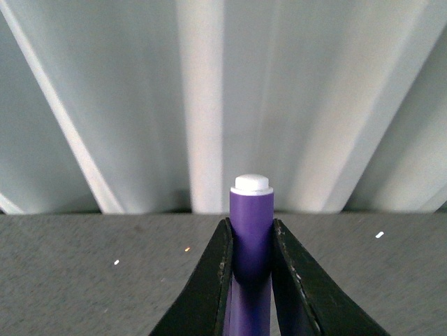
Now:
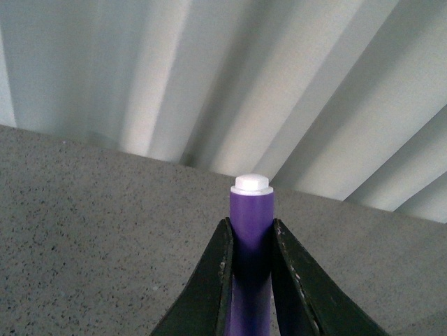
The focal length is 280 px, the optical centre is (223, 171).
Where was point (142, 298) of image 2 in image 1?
out of view
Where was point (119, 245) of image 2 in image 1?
hidden
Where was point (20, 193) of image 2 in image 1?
hidden
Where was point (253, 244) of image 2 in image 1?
moved
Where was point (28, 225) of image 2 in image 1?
hidden
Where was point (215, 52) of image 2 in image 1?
[384, 124]
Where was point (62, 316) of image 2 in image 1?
out of view
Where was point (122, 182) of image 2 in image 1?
[310, 244]
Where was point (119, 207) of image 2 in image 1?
hidden
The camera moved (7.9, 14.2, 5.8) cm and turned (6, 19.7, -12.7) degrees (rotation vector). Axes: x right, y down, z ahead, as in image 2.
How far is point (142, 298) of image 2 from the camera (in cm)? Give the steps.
In image 1: out of view, so can't triangulate
Depth by eye ≈ 24.4 cm
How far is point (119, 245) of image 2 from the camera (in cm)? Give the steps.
In image 1: hidden, so can't triangulate
Depth by eye ≈ 27.3 cm
